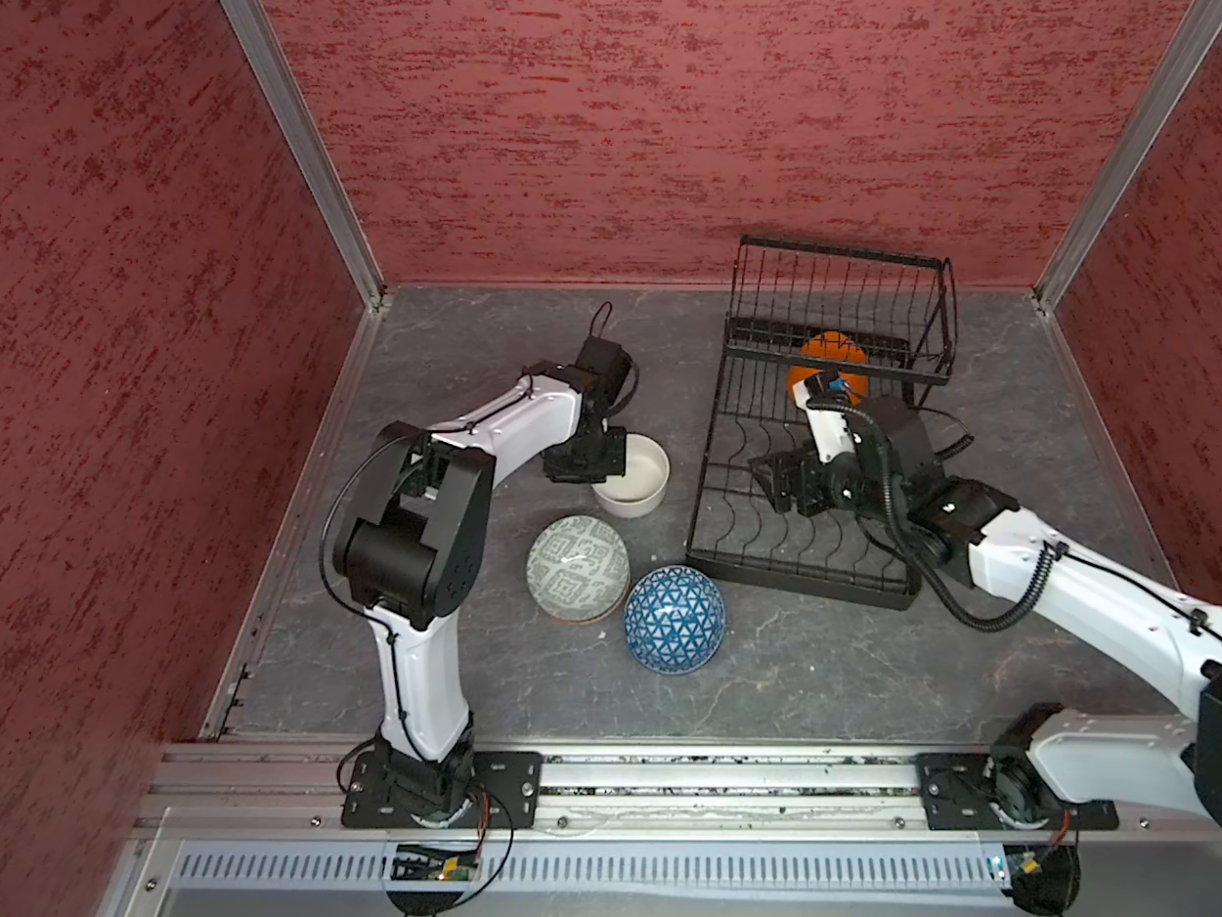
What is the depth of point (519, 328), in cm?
118.6
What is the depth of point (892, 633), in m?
0.866
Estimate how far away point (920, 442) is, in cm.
63.2
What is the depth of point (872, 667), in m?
0.843
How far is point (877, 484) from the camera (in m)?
0.682
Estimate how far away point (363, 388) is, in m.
1.123
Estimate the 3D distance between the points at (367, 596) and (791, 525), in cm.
55.8
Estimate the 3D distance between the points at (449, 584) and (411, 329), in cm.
74.9
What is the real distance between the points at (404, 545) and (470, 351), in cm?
66.5
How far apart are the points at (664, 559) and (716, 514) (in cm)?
9.5
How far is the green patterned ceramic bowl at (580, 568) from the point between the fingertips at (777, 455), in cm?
28.0
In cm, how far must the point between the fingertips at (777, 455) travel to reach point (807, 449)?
8.5
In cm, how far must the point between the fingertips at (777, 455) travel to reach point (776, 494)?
9.8
